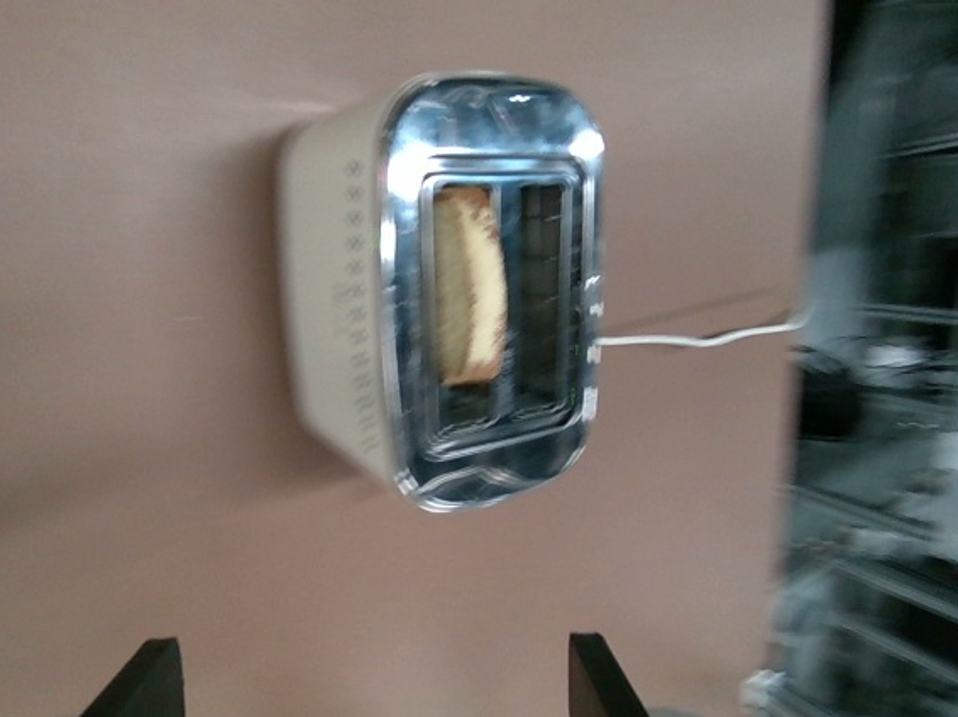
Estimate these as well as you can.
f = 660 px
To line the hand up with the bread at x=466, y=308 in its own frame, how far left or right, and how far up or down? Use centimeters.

To center the bread at x=466, y=308 on the tool axis, the gripper moves 4 cm to the right and 9 cm up.

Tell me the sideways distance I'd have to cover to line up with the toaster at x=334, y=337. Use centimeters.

I need to move sideways to line up with the toaster at x=334, y=337, and the move is 4 cm to the left.

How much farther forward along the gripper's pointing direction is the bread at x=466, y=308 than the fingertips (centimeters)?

For the fingertips to be even with the bread at x=466, y=308, the arm must advance 21 cm.

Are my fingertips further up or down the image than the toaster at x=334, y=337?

In the image, the fingertips appear further down.

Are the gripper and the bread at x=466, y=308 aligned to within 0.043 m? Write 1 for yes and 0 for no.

0

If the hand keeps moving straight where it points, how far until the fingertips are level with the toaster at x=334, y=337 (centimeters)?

Looking down the gripper's axis, the fingertips are behind the toaster at x=334, y=337 by 27 cm.

